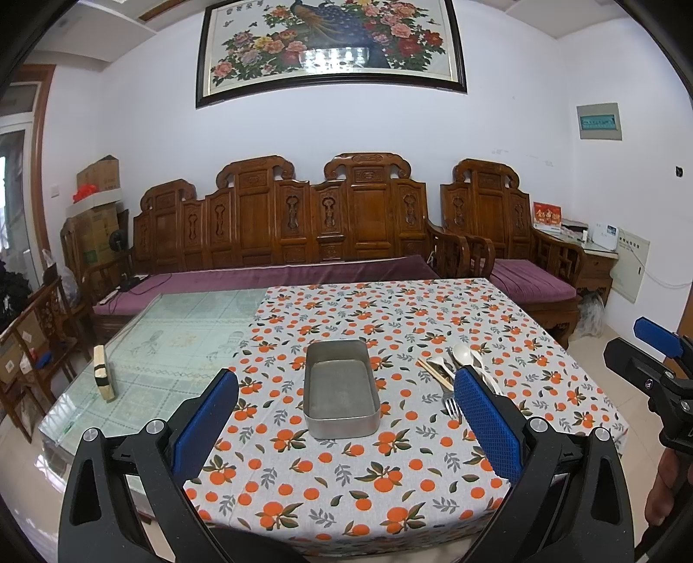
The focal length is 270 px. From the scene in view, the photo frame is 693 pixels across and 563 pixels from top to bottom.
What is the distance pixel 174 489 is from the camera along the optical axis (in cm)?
4.2

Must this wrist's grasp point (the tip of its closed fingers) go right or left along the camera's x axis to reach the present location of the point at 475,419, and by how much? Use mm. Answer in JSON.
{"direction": "right", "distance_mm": 51}

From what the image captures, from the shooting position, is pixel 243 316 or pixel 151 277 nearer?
pixel 243 316

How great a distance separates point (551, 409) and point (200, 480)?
0.64 m

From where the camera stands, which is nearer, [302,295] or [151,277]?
[302,295]

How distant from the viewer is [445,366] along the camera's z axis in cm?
50.7

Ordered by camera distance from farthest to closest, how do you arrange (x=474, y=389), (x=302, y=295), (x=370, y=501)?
(x=302, y=295), (x=370, y=501), (x=474, y=389)

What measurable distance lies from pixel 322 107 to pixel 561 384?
1.76 m

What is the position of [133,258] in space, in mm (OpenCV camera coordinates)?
(-1635, -280, 1551)

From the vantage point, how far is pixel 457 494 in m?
0.27

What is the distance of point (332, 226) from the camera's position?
5.080 feet

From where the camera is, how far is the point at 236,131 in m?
1.39

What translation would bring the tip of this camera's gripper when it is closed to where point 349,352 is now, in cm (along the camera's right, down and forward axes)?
(0.7, 8.9, 43.3)

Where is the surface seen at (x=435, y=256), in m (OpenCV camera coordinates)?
(0.488, -0.208, 1.389)

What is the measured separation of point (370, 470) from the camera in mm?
331

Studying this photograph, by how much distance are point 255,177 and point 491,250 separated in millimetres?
1383

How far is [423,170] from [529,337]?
1.28 m

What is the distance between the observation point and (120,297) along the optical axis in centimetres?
119.1

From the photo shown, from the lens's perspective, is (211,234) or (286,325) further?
(211,234)

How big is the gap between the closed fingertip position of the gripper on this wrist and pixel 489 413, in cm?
7.4

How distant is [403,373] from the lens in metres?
0.53

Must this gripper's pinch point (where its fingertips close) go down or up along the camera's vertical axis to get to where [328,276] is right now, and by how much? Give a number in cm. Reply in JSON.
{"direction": "up", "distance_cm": 13.0}

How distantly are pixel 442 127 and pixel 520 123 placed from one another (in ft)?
2.17

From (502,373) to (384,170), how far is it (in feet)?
4.45

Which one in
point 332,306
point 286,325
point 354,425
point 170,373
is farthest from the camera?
point 332,306

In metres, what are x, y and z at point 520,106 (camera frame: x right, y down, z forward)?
(1.278, -1.375, 1.260)

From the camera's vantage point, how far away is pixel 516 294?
3.435ft
